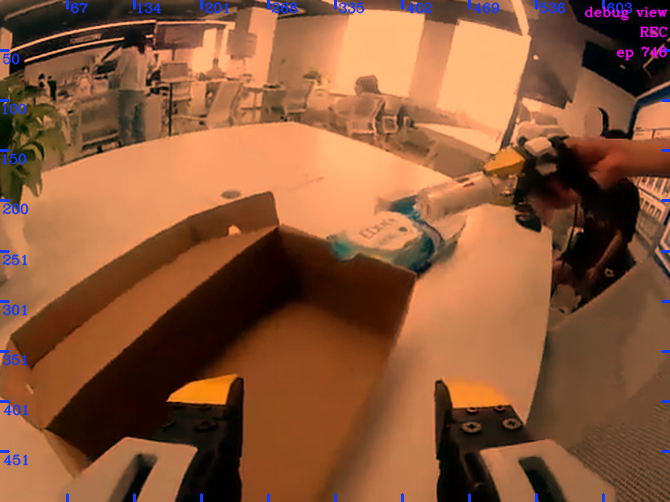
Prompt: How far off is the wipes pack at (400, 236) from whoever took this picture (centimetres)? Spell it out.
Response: thirty-seven centimetres

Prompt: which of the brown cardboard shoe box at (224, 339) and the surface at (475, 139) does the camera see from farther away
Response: the surface at (475, 139)

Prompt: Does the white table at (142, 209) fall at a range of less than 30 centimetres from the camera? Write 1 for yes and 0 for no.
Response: 0

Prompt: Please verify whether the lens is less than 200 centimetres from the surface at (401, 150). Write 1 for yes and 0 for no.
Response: 0

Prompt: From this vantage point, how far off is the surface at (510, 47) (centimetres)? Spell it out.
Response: three hundred thirty centimetres

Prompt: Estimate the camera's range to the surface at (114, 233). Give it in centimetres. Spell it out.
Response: thirty-seven centimetres

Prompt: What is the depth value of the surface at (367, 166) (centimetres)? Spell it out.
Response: eighty-four centimetres

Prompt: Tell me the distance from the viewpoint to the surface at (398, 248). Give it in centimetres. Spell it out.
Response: thirty-five centimetres

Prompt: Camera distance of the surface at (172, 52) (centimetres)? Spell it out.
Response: two hundred thirty-nine centimetres

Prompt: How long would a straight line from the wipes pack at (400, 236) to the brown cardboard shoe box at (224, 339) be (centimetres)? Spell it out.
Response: twenty-five centimetres

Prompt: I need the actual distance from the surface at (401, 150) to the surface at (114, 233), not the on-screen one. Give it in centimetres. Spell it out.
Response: four hundred twenty-seven centimetres

